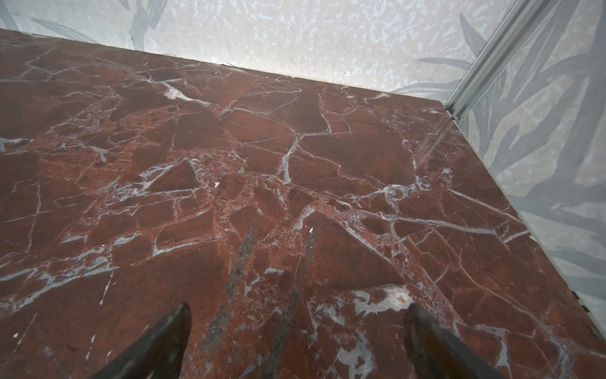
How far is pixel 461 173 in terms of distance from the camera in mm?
278

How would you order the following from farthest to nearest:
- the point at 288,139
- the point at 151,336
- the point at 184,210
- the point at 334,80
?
the point at 334,80 → the point at 288,139 → the point at 184,210 → the point at 151,336

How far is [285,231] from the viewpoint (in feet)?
0.632

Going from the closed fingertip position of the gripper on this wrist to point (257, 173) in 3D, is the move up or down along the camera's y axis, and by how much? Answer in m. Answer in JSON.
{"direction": "up", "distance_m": 0.068}

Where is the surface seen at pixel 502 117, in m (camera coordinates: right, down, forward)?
(0.342, -0.114, 0.350)

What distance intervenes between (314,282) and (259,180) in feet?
0.357

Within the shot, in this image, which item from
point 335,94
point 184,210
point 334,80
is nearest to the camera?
point 184,210

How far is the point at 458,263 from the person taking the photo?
0.652 feet

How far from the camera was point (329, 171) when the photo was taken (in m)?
0.245

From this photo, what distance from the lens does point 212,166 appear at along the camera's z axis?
0.738 feet

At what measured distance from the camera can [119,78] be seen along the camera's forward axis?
0.967 ft

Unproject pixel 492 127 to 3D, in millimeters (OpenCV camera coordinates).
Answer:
(340, -103, 365)

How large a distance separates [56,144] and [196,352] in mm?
240

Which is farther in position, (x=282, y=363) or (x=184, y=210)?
(x=184, y=210)

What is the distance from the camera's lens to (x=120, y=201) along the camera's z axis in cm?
18.7

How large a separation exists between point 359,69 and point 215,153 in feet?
1.031

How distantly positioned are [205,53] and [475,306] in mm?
490

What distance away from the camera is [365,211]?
0.219 metres

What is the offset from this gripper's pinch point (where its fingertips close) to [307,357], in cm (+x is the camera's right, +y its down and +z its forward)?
(0.9, 5.2, 4.6)

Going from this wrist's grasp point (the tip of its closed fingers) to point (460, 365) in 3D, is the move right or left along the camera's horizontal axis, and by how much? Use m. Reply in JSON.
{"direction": "right", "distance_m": 0.050}

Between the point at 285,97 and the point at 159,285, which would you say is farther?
the point at 285,97

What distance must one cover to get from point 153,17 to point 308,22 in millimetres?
252

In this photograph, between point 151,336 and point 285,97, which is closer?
point 151,336

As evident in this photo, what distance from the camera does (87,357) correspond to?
12.5cm

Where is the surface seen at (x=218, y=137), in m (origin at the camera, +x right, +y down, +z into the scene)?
(-0.091, -0.060, 0.253)

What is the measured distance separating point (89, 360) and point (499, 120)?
0.555 metres

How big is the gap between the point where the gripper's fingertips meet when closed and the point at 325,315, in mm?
75
